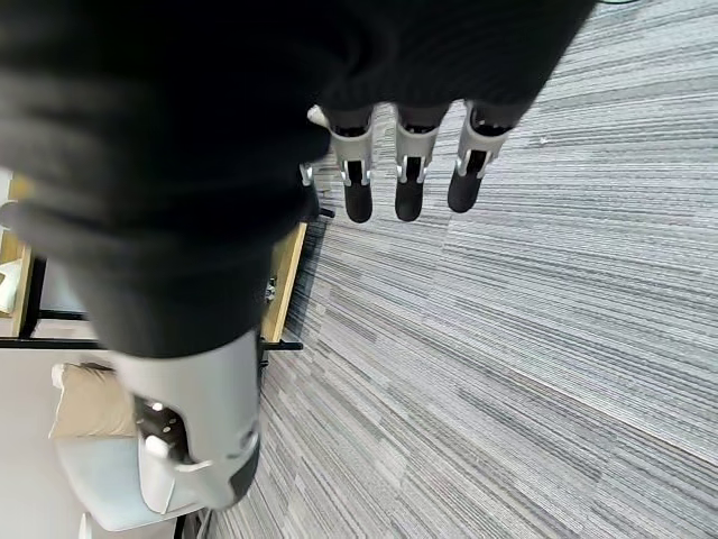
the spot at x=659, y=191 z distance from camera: 522 millimetres
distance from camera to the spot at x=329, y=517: 1024 millimetres
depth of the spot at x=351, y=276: 1108 millimetres
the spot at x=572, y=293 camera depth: 599 millimetres
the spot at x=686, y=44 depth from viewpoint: 510 millimetres
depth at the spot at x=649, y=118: 543 millimetres
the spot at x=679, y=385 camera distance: 472 millimetres
